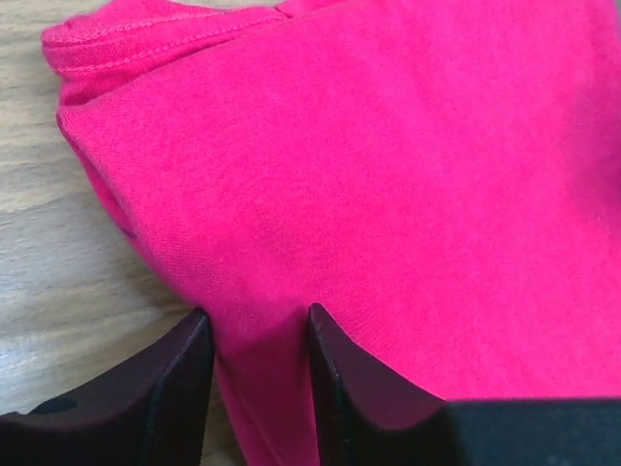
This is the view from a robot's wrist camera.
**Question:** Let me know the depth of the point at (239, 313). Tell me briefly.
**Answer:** In this image, the depth of the point at (239, 313) is roughly 0.135 meters.

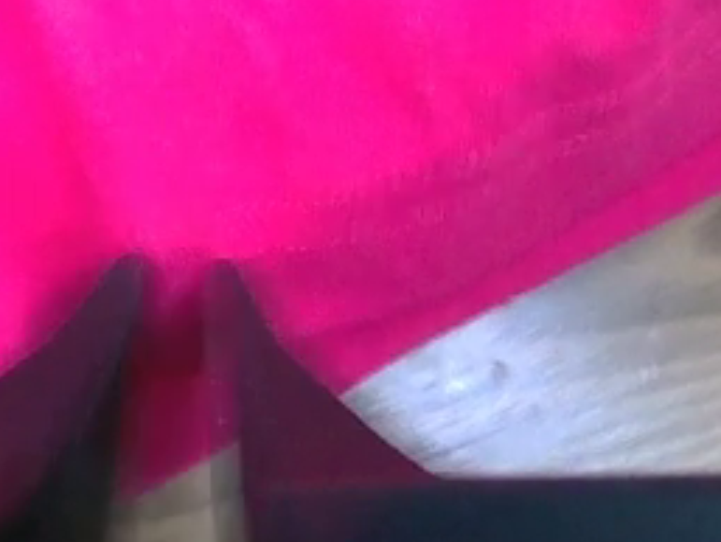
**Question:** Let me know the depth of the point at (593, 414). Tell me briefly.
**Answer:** In this image, the depth of the point at (593, 414) is roughly 0.185 meters.

